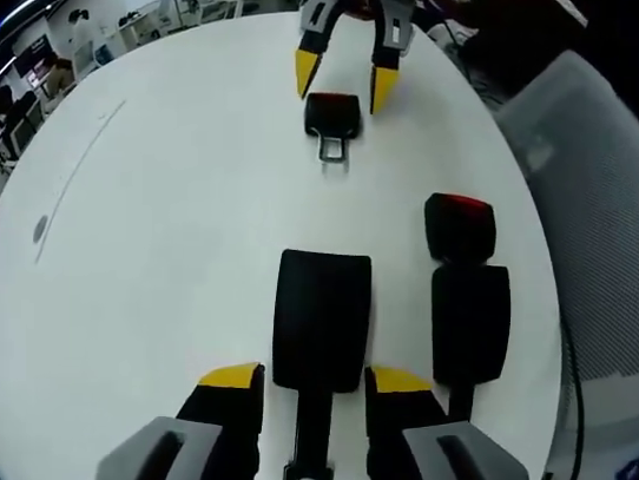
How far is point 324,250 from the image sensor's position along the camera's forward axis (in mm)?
167

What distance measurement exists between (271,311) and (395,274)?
0.276ft

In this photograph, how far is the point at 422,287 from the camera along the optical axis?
158mm

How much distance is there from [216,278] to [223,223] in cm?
4.2

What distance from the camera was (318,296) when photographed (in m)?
0.122

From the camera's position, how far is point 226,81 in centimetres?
26.0

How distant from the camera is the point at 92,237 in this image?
0.164 meters

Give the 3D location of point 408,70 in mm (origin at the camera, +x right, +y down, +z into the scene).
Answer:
(133, -249, 289)

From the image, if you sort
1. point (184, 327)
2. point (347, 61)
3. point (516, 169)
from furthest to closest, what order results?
point (347, 61) > point (516, 169) > point (184, 327)

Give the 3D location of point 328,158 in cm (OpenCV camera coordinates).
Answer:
(0.8, -6.7, 19.9)

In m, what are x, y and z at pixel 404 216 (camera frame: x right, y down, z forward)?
(0.064, -0.018, 0.180)

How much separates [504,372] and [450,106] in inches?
11.59

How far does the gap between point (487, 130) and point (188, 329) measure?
371 millimetres

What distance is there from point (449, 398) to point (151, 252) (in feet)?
0.772

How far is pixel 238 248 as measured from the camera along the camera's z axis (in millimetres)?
165

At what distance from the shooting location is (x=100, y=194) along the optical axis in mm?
185

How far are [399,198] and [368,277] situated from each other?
86mm

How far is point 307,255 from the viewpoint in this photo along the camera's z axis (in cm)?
13.1

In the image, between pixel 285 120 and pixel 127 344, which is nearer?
pixel 127 344

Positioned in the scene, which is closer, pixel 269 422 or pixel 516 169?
pixel 269 422

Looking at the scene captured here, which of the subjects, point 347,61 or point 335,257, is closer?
point 335,257

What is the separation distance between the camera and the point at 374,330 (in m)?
0.145

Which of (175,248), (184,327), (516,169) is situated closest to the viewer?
(184,327)
